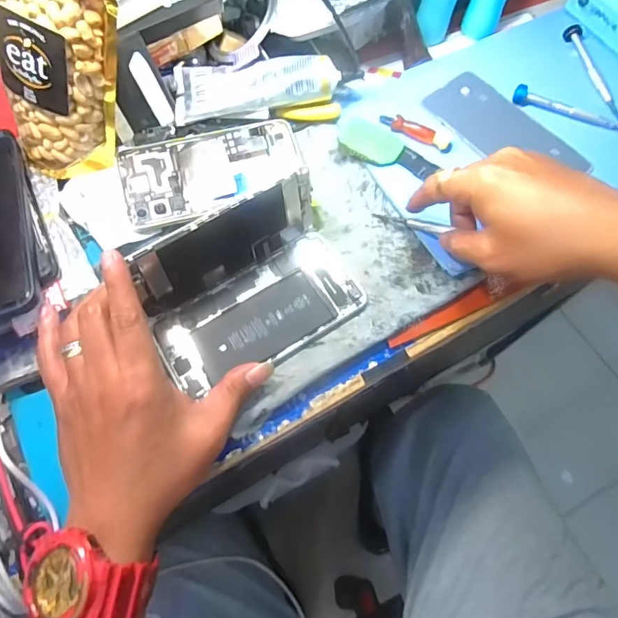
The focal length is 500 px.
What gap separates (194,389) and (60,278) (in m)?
0.129

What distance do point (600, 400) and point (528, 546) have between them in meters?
0.853

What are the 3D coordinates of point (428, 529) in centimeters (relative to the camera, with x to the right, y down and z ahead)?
(13.1, 23.9, 60.0)

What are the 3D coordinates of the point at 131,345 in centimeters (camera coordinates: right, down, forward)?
(-10.9, 2.0, 30.5)

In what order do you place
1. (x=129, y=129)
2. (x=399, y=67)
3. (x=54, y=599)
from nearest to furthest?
(x=54, y=599)
(x=129, y=129)
(x=399, y=67)

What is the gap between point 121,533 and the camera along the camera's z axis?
0.303 meters

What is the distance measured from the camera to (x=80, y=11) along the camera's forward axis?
0.300 metres

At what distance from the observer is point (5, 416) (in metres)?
0.360

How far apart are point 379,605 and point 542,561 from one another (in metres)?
0.556

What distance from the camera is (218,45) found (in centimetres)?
44.9

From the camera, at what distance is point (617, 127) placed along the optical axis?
46.1cm

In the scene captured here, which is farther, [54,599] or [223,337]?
[223,337]

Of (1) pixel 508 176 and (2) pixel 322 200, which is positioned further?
(2) pixel 322 200

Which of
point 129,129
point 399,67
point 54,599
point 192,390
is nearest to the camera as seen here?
point 54,599

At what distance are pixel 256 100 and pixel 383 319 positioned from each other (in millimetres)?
218

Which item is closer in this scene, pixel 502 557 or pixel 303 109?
pixel 303 109

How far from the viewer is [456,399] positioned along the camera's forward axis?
629mm

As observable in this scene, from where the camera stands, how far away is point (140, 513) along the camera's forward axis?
0.309 metres

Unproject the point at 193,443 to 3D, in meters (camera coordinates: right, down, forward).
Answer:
(-0.073, 0.081, 0.322)

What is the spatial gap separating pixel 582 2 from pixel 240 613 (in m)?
0.719

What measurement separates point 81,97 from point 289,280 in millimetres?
209

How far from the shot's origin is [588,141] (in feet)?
1.481

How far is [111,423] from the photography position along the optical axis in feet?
0.999
